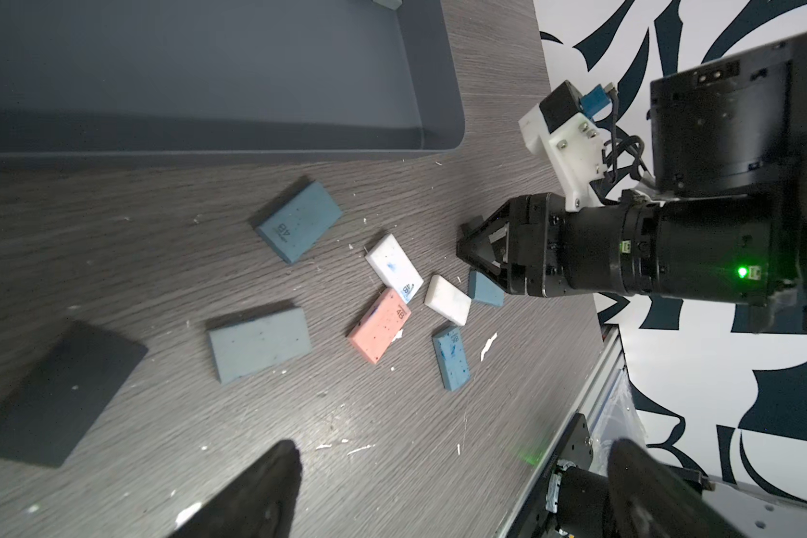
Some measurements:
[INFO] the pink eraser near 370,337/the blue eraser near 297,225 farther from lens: the pink eraser
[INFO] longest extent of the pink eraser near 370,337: 1.8 inches
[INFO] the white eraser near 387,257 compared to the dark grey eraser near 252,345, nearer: the dark grey eraser
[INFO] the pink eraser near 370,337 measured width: 1.0 inches
